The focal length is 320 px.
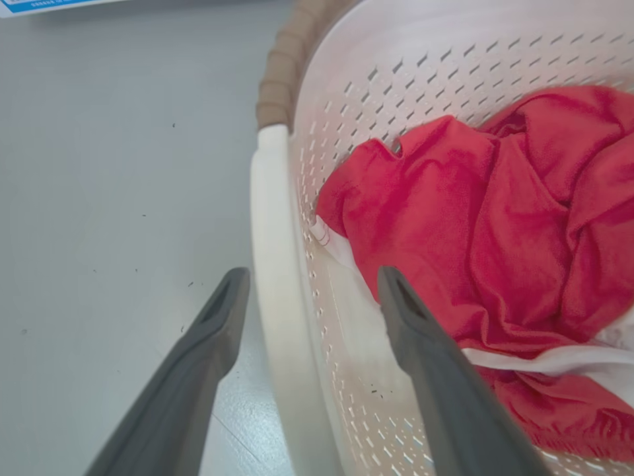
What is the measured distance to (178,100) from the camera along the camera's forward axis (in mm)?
256

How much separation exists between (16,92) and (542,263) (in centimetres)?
38.1

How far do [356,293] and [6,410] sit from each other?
0.260m

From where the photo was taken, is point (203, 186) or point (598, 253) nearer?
point (598, 253)

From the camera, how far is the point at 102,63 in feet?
0.833

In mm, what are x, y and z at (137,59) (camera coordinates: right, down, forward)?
(-142, -140, 257)

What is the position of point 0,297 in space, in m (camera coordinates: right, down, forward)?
(-0.229, 0.043, 0.226)

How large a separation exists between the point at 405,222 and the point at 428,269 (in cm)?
2.8

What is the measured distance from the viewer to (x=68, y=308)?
22.9 centimetres

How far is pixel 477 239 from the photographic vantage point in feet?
0.571

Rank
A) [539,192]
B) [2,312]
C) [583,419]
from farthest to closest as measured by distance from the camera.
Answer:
[2,312] → [539,192] → [583,419]

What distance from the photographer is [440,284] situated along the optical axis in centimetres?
17.2

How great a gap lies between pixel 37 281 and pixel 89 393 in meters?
0.089

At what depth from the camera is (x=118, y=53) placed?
0.256 metres

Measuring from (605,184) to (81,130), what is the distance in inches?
13.39

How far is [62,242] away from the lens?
23.5 cm

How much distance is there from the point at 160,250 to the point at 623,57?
1.011 feet

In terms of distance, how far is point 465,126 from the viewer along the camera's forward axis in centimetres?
18.2

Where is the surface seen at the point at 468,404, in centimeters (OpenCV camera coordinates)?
(3.0, 3.3, 6.1)

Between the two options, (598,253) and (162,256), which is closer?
(598,253)

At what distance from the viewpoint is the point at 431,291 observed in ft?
0.555

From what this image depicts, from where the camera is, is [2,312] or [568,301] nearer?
[568,301]

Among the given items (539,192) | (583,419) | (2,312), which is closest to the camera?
(583,419)
